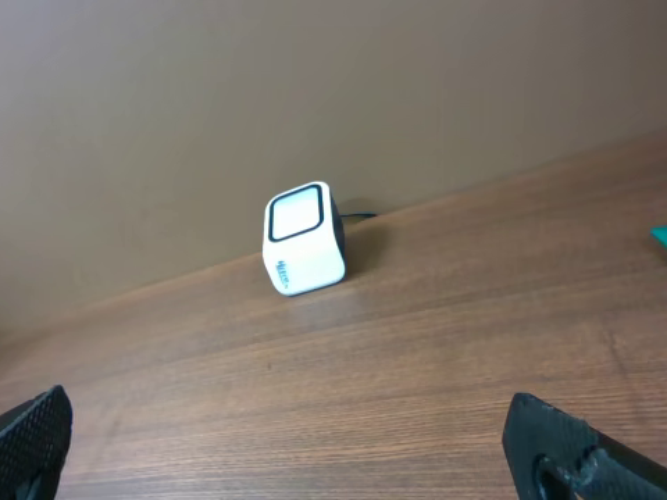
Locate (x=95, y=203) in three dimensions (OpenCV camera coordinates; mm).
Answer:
(-380, -74, 683)

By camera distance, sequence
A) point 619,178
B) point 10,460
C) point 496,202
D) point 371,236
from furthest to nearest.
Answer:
point 371,236
point 496,202
point 619,178
point 10,460

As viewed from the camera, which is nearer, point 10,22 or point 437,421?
point 437,421

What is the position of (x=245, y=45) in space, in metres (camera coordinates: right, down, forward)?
(-0.109, -0.252, 0.543)

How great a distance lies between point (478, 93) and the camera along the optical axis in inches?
21.47

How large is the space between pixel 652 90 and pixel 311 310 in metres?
0.443

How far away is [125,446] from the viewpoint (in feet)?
1.338

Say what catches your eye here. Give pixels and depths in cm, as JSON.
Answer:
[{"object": "scanner", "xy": [303, 239], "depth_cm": 50.8}]

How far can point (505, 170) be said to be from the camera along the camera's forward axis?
1.930 ft

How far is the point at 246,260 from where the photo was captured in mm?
683

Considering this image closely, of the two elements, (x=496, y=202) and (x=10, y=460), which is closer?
(x=10, y=460)

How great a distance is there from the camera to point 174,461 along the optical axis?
0.370m

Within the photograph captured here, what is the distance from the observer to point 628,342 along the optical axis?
317 mm

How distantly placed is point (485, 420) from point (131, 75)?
1.875ft

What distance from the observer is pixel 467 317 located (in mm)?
394

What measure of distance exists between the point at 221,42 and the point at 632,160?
48.5 cm

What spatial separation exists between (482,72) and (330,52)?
17.8 cm

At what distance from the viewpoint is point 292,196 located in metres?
0.576
